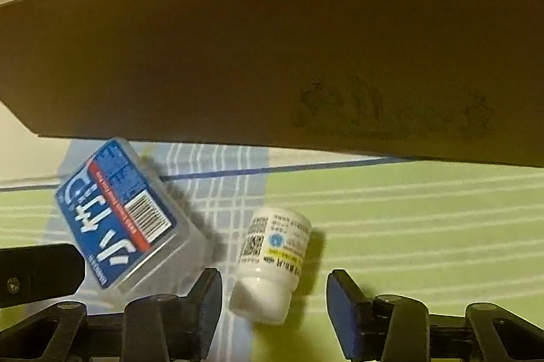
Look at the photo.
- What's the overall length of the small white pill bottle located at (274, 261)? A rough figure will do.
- 5 centimetres
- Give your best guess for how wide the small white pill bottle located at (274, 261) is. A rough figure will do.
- 3 centimetres
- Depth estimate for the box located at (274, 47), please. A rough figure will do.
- 16 centimetres
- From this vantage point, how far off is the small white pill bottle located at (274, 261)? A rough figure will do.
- 17 centimetres
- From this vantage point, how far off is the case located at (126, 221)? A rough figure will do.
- 19 centimetres
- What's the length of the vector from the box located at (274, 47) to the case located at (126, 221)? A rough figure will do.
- 10 centimetres
